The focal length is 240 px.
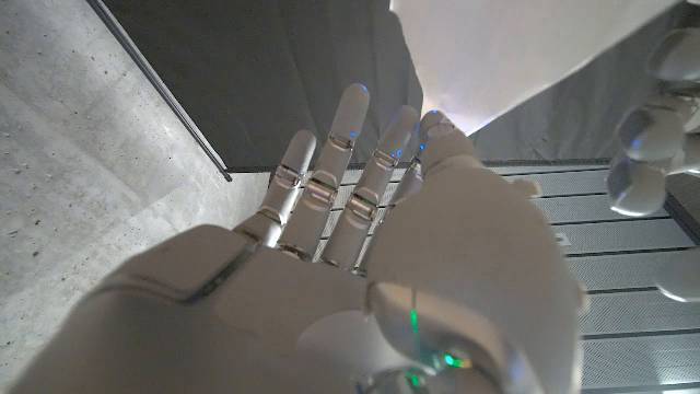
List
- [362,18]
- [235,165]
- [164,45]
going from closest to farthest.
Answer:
[362,18]
[164,45]
[235,165]

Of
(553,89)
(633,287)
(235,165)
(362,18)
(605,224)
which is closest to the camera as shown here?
(362,18)

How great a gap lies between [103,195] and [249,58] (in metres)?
0.48

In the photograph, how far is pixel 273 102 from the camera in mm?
707

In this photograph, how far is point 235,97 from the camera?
0.70 m

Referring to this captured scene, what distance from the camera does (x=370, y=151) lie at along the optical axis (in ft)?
2.78

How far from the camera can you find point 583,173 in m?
1.61

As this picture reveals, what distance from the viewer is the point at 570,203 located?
1521 millimetres

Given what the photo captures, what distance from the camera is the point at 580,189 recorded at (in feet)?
5.12

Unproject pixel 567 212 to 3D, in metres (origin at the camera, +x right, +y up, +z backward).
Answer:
(1.306, -0.041, -1.492)

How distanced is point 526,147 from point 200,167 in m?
1.21

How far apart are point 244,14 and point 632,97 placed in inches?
41.07

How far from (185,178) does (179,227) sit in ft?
0.54

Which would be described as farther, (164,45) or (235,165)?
(235,165)

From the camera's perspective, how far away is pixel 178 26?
56.1 centimetres

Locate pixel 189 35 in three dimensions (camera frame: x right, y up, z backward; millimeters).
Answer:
(-390, 372, -575)

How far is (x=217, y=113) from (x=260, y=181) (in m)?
0.88

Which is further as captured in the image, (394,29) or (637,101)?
(637,101)

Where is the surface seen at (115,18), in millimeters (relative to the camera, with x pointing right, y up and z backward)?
(-540, 392, -550)

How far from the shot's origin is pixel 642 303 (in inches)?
50.17

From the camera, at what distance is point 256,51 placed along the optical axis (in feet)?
1.96

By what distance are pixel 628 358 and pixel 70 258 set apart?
2.12m

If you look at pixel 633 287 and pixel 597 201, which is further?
pixel 597 201
